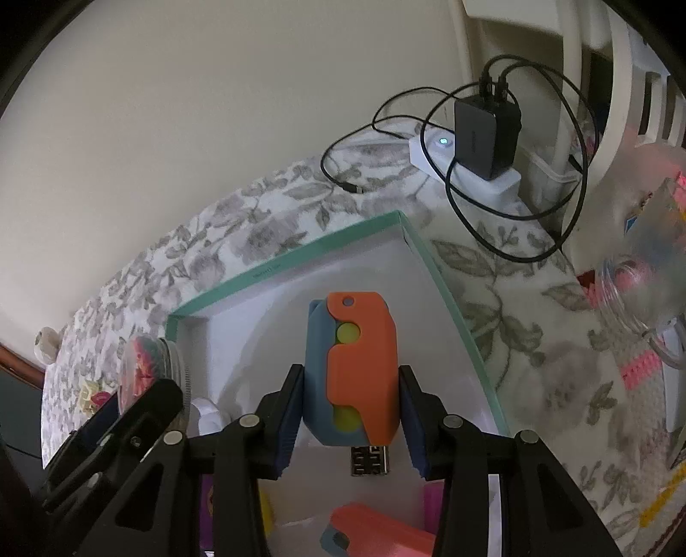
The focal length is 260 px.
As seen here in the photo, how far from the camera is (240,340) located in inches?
8.20

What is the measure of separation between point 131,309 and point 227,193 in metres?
0.24

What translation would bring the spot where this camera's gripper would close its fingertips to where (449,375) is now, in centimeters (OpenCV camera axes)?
(6.2, 0.9, 2.2)

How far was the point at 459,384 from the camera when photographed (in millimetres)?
146

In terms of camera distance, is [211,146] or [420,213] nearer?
[420,213]

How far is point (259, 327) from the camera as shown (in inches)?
8.19

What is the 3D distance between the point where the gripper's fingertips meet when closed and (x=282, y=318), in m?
0.10

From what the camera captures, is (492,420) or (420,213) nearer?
(492,420)

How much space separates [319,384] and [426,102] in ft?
1.36

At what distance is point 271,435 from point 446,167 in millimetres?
243

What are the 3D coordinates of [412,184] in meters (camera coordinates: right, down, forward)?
(0.065, -0.117, 0.240)

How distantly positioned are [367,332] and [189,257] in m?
0.29

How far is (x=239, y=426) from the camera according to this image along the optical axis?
0.244ft

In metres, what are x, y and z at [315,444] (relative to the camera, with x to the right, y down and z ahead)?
(-0.021, 0.093, 0.154)

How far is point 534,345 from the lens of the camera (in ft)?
0.47

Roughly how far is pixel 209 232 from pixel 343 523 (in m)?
0.35

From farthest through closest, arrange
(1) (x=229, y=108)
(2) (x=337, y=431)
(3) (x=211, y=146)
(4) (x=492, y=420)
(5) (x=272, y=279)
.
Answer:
(3) (x=211, y=146), (1) (x=229, y=108), (5) (x=272, y=279), (4) (x=492, y=420), (2) (x=337, y=431)

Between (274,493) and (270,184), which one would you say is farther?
(270,184)

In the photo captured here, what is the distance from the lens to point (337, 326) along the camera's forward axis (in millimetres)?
116

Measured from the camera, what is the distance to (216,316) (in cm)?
22.8

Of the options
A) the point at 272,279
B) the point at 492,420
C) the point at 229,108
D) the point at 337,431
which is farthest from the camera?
the point at 229,108

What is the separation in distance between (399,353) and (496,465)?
0.11m

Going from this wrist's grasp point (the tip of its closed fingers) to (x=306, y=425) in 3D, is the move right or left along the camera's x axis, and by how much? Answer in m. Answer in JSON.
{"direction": "left", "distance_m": 0.019}

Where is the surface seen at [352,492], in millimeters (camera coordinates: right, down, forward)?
(3, 118, 132)

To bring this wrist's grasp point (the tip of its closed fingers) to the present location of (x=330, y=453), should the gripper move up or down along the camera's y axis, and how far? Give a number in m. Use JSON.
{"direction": "down", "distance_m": 0.060}

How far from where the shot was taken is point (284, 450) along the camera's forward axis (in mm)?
75

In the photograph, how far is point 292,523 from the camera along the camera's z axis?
0.423 feet
